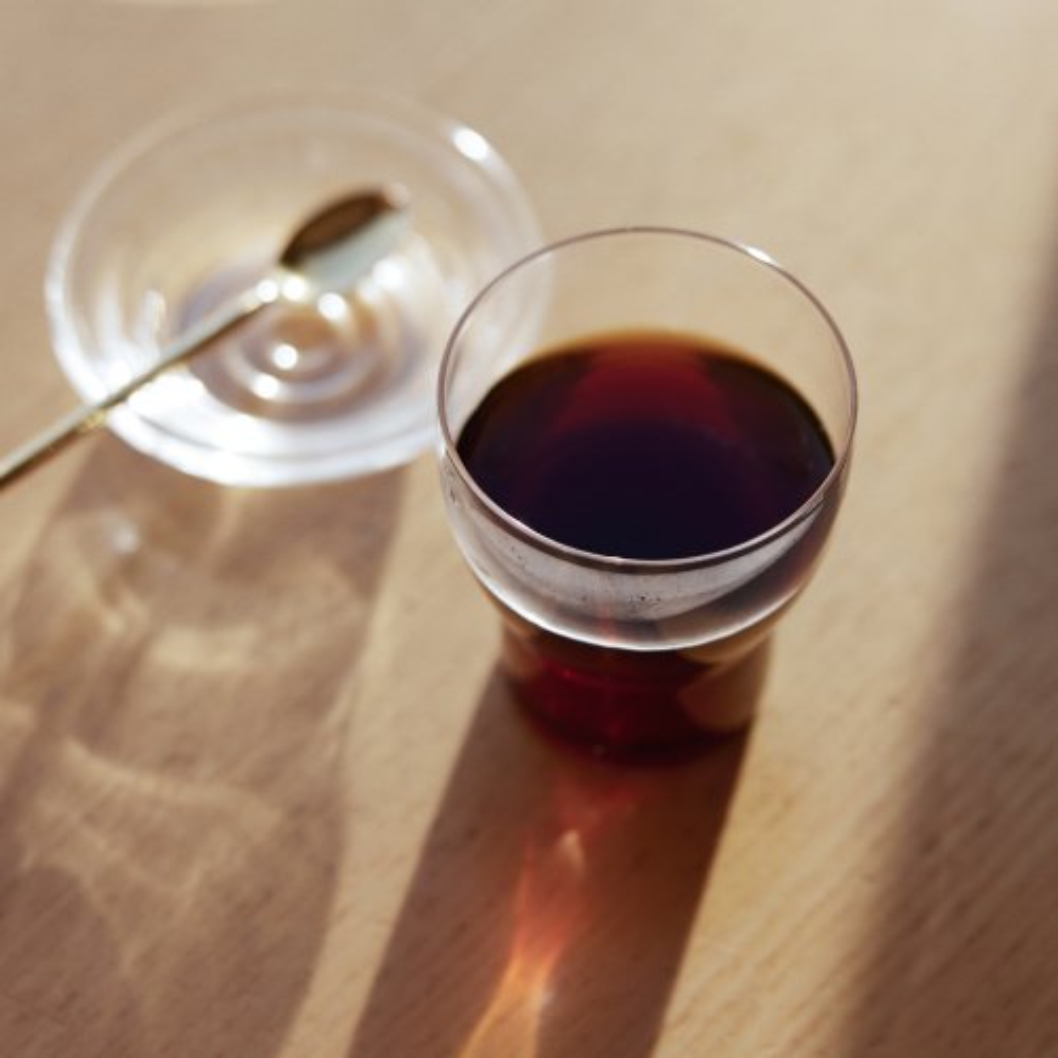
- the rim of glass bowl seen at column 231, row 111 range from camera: 67.8 centimetres
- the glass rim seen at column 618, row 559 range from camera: 50.6 centimetres
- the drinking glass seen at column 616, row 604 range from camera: 51.7 centimetres
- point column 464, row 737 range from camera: 58.2 centimetres
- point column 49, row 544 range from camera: 61.0 centimetres
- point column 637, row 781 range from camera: 57.6 centimetres
